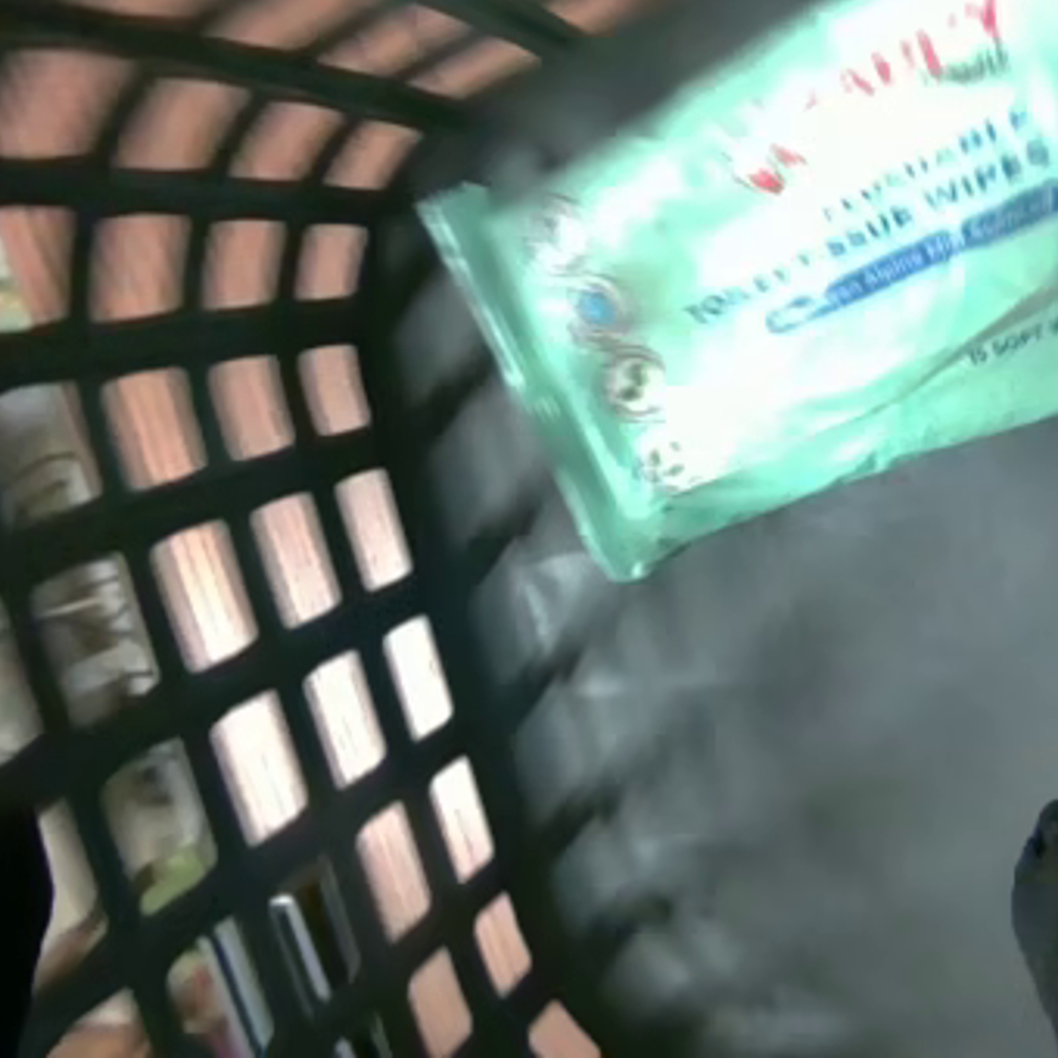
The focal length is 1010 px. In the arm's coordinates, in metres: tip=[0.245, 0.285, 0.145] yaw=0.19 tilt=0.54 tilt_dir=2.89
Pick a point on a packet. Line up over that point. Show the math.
Packet: pixel (956, 222)
Spot straight below the gripper: (815, 540)
Error right in the image ≈ 0.023 m
Error up in the image ≈ 0.062 m
Image right, in the arm's axes = (cos(yaw), sin(yaw)) = (cos(0.19), sin(0.19)) = (0.982, 0.189)
Image up, in the arm's axes = (-sin(yaw), cos(yaw)) = (-0.189, 0.982)
Move = error right * image right + error up * image up = 0.023 * (0.982, 0.189) + 0.062 * (-0.189, 0.982) = (0.011, 0.065) m
New position = tip + move = (0.245, 0.285) + (0.011, 0.065) = (0.256, 0.350) m
Distance to move = sqrt(0.011^2 + 0.065^2) = 0.066 m
Already lined up (within 0.02 m)? 0.066 >= 0.02, so no
